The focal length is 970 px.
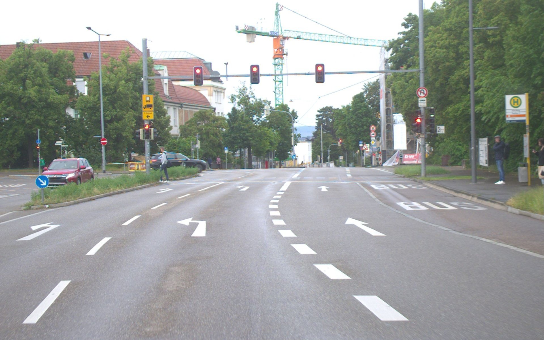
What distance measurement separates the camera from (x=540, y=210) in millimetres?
22523

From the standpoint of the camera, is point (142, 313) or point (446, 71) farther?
point (446, 71)

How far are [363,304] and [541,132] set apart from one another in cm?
3301

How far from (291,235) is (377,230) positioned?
83.1 inches

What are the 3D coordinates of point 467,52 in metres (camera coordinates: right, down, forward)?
(11.51, -6.61, 56.75)

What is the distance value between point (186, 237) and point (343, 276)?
5880mm

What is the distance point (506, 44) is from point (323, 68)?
31.7 ft

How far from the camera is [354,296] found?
1026cm

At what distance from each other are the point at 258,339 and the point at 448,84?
4771 cm

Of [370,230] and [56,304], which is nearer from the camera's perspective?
[56,304]

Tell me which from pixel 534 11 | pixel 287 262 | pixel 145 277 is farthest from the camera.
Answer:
pixel 534 11

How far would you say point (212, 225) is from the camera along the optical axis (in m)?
20.1

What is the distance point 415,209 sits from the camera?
26.1 m

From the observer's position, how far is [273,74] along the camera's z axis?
53046mm

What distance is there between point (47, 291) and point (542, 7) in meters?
33.9

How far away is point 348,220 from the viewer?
71.4ft

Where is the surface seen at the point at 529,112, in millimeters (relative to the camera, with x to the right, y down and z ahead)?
(9418, -1940, 35216)

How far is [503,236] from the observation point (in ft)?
57.6

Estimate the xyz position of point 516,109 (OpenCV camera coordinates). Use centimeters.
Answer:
(894, -206, 3528)

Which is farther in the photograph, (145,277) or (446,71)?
(446,71)

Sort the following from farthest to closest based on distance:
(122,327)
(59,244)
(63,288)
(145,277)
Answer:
(59,244) > (145,277) > (63,288) > (122,327)

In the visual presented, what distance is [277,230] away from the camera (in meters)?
18.8

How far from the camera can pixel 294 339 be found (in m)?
7.97
